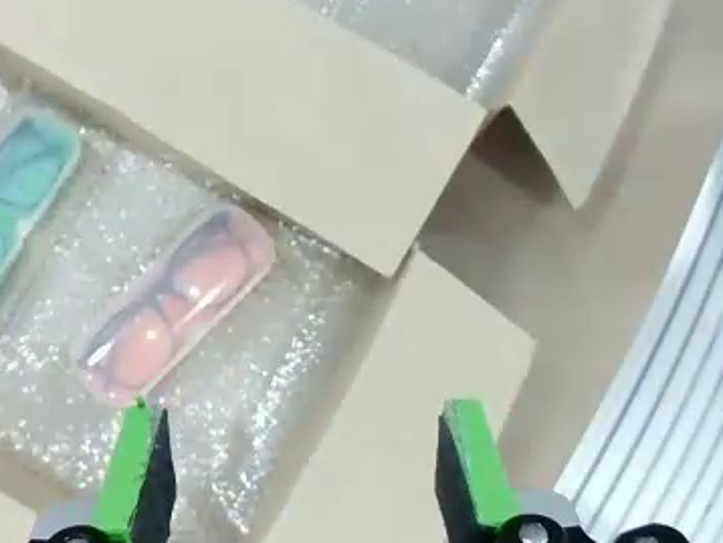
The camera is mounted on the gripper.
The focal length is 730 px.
Q1. Length of the pink case at 180,297? Answer in cm.
A1. around 16.1cm

Q2. Is the pink case at 180,297 small enough across to fit a 13cm opening? Yes or no?
A2. yes

Q3. Report the depth value at the mint-green case at 1,214. Answer in cm.
A3. around 52.9cm

Q4. What depth would a depth sensor at the camera report for the pink case at 180,297? Answer in cm.
A4. around 52.3cm

